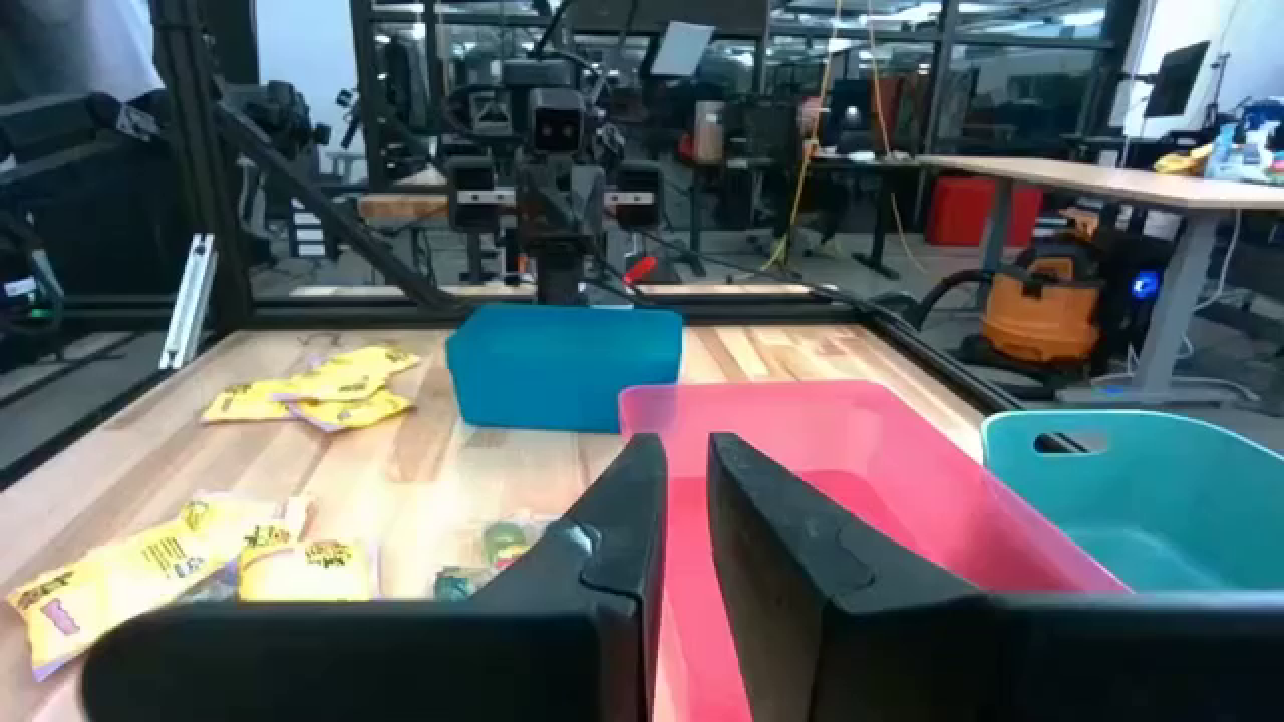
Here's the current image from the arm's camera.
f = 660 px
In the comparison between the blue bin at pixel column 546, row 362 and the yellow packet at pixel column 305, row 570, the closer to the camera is the yellow packet.
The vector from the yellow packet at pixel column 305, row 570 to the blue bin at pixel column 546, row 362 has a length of 221 millimetres.
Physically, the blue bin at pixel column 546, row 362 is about 178 millimetres in length.
